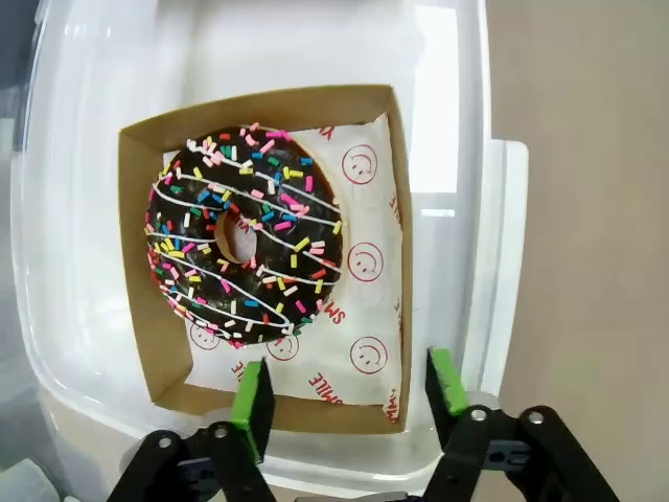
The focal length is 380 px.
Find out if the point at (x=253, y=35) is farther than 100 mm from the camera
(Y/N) Y.
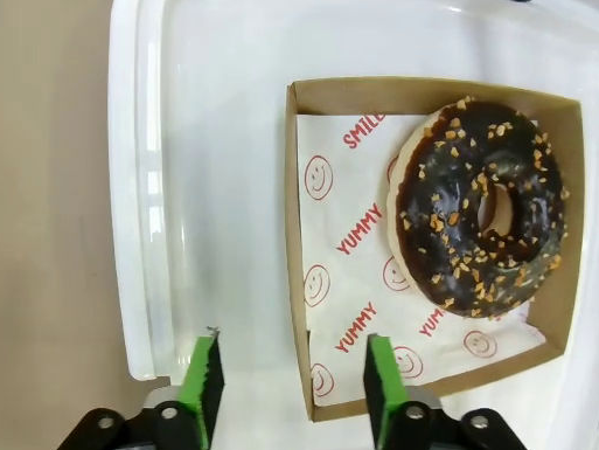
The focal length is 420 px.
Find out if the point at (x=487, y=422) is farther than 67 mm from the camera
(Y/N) Y.
